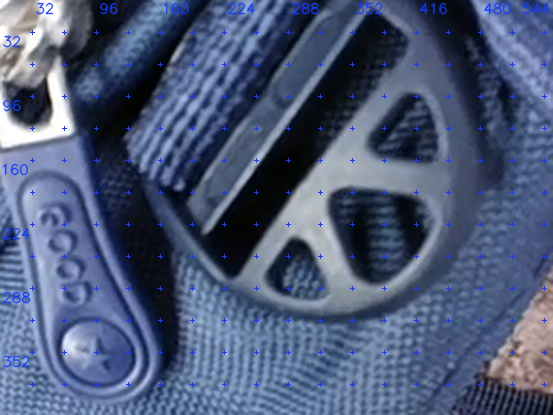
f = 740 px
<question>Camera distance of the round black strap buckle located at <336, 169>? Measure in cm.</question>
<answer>6.6</answer>
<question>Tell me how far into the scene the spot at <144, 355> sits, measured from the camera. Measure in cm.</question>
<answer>7.5</answer>
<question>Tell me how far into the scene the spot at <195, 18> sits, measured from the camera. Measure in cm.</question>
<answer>6.8</answer>
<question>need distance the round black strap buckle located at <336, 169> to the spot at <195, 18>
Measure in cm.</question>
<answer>2.0</answer>
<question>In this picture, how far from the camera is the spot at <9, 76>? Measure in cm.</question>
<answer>6.8</answer>
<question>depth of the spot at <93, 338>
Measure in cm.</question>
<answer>7.4</answer>
